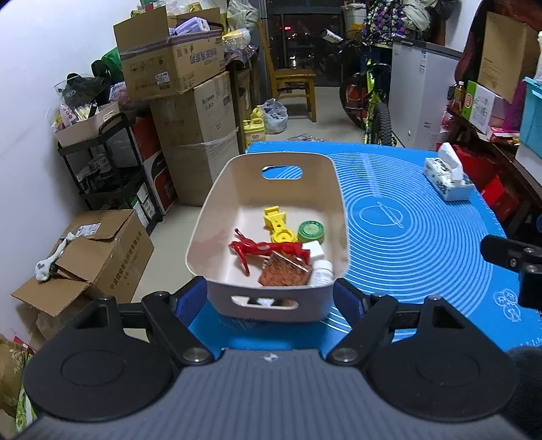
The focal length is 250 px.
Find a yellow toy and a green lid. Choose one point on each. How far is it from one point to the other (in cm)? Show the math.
Yellow toy: pixel (278, 226), depth ≈ 46.4 cm
Green lid: pixel (311, 231), depth ≈ 44.2 cm
Gap in the image plane ≈ 5.8 cm
Depth gap = 46.4 - 44.2 = 2.2 cm
Distance = √(gap in the image plane² + depth gap²) = √(5.8² + 2.2²) = 6.2 cm
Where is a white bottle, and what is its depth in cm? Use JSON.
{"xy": [322, 272], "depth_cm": 35.1}
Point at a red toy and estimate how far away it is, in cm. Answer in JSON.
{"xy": [261, 248], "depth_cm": 39.5}
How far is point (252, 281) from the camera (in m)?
0.393
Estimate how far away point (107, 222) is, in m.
0.879
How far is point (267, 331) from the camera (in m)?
0.334
